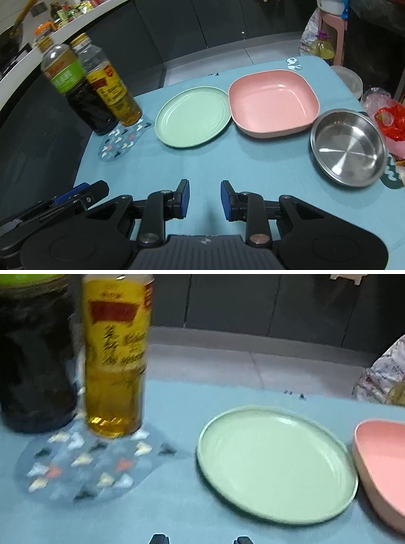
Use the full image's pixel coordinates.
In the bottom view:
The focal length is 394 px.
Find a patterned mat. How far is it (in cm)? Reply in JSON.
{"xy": [89, 469], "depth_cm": 29.9}
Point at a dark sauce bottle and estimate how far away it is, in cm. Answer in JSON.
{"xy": [31, 312], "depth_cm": 25.6}
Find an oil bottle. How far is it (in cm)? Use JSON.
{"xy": [117, 312], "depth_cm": 25.8}
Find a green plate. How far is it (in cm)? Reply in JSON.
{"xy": [277, 464], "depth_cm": 32.8}
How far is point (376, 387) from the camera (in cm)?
127.3
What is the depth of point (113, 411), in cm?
31.6
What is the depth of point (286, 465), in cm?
32.8
